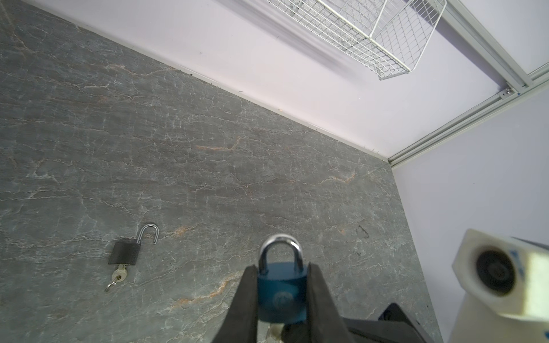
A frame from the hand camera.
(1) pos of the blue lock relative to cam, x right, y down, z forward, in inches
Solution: [0.1, 1.7, 3.2]
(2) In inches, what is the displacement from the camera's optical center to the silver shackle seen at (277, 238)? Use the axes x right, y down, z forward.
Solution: [0.0, 1.2, 3.5]
